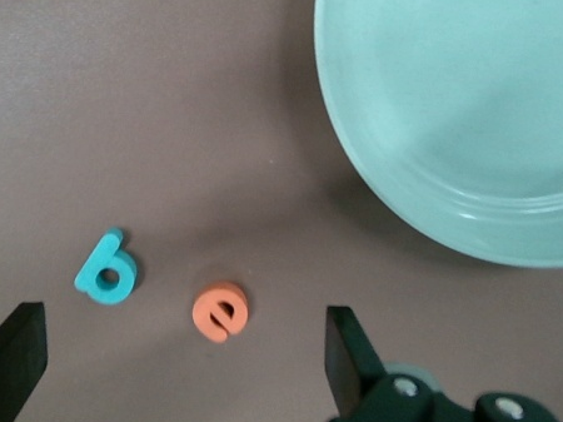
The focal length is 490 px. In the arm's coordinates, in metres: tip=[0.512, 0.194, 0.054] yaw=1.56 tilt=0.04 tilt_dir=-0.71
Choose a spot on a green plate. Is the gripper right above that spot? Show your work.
Green plate: pixel (467, 0)
Where the gripper would land: (201, 251)
Offset right in the image ≈ 0.112 m
Offset up in the image ≈ 0.109 m
Image right, in the arm's axes = (cos(yaw), sin(yaw)) = (cos(1.56), sin(1.56)) = (0.011, 1.000)
Image up, in the arm's axes = (-sin(yaw), cos(yaw)) = (-1.000, 0.011)
Move = offset right × image right + offset up × image up = 0.112 × (0.011, 1.000) + 0.109 × (-1.000, 0.011) = (-0.108, 0.113) m
Target = tip + move = (0.512, 0.194) + (-0.108, 0.113) = (0.404, 0.307) m
Length of the move = √((-0.108)² + 0.113²) = 0.156 m
Lined up (within 0.02 m)? 0.156 ≥ 0.02, so no
